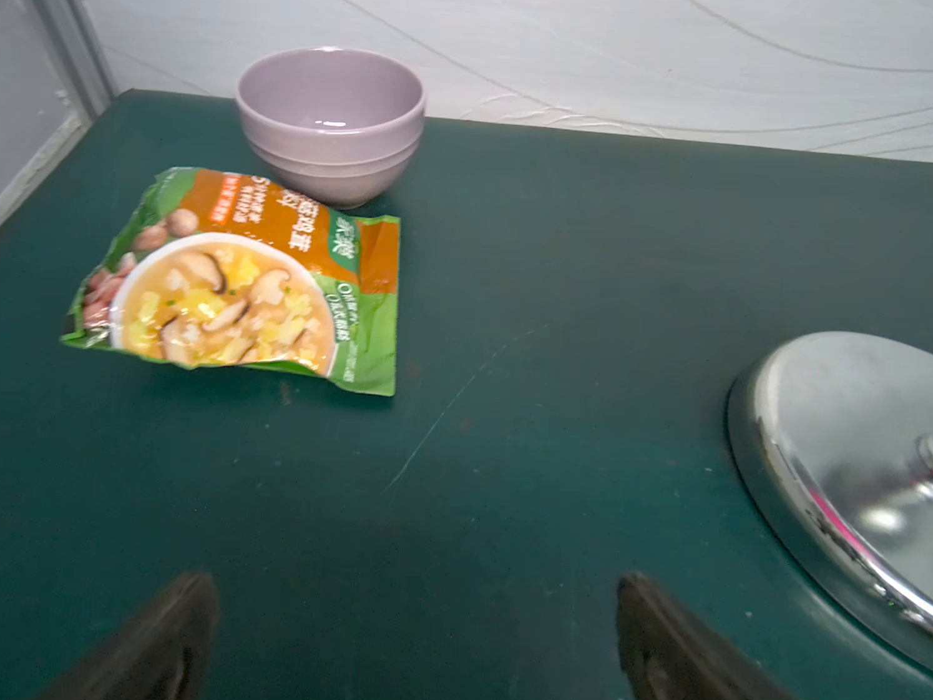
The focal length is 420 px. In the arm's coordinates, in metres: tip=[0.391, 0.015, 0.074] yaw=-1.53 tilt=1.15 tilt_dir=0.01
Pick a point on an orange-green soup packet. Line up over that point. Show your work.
Orange-green soup packet: at (243, 284)
Going straight down, the gripper lands at: (401, 643)
Error right in the picture ≈ -0.080 m
Error up in the picture ≈ 0.131 m
Picture right, in the arm's axes = (cos(yaw), sin(yaw)) = (cos(-1.53), sin(-1.53)) = (0.041, -0.999)
Picture up, in the arm's axes = (-sin(yaw), cos(yaw)) = (0.999, 0.041)
Move = error right * picture right + error up * picture up = -0.080 * (0.041, -0.999) + 0.131 * (0.999, 0.041) = (0.128, 0.085) m
New position = tip + move = (0.391, 0.015) + (0.128, 0.085) = (0.519, 0.100) m
Distance to move = sqrt(0.128^2 + 0.085^2) = 0.154 m
Lined up to begin with (within 0.02 m)? 0.154 >= 0.02, so no
